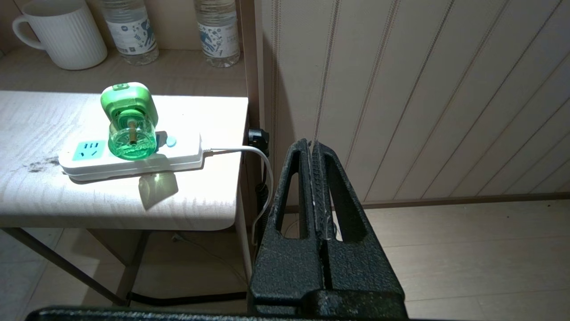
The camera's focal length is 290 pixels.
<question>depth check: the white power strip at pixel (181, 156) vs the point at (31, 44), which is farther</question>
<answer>point at (31, 44)</answer>
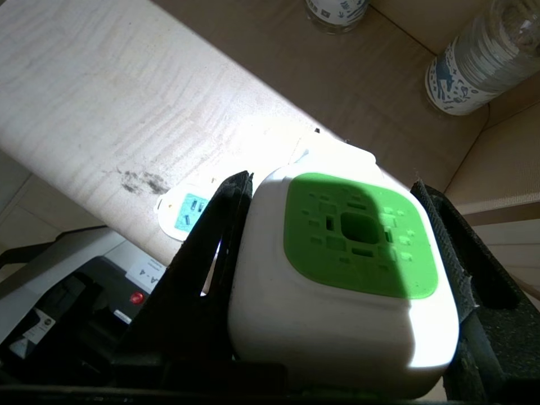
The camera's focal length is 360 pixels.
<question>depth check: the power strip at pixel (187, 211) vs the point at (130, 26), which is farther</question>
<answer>point at (130, 26)</answer>
